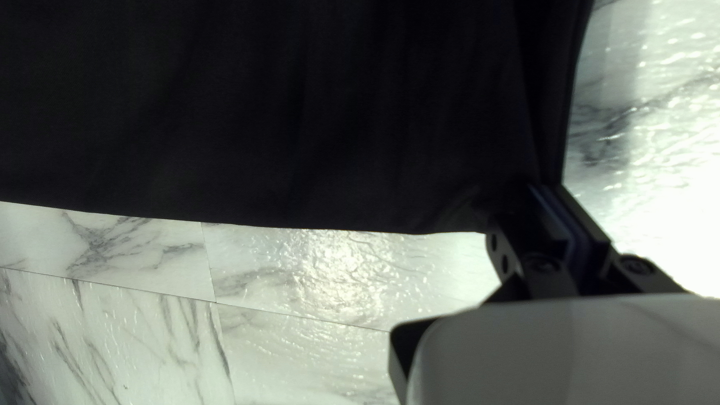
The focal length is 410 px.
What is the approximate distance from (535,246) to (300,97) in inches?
4.97

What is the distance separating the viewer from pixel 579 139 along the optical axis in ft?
0.56

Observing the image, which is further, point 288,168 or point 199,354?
point 199,354

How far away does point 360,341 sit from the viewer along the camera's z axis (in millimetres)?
243

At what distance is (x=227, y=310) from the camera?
0.890 ft

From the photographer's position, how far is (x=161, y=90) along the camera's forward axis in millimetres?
226

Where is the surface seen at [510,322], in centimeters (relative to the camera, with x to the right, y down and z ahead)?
(2.7, 2.1, 7.3)

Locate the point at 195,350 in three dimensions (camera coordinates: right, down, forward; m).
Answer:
(-0.118, 0.106, 0.295)

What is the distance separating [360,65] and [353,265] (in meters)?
0.10

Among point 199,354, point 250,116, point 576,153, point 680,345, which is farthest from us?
point 199,354

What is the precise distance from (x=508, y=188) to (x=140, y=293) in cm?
26.1

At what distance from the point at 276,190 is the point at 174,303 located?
0.439 ft

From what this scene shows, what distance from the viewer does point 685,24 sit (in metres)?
0.15

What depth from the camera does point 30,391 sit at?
1.292ft

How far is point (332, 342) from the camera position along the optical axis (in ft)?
0.82

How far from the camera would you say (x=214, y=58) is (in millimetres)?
208

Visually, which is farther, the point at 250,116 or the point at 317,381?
the point at 317,381

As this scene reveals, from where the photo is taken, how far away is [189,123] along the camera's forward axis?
22.4cm

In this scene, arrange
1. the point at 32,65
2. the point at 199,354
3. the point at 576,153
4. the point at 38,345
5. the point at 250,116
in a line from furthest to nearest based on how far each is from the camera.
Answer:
the point at 38,345
the point at 199,354
the point at 32,65
the point at 250,116
the point at 576,153

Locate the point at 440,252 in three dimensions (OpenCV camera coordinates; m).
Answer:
(0.041, 0.025, 0.208)

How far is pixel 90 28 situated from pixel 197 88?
0.08 m

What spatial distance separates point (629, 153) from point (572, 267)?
7.9cm

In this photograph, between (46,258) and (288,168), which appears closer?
(288,168)
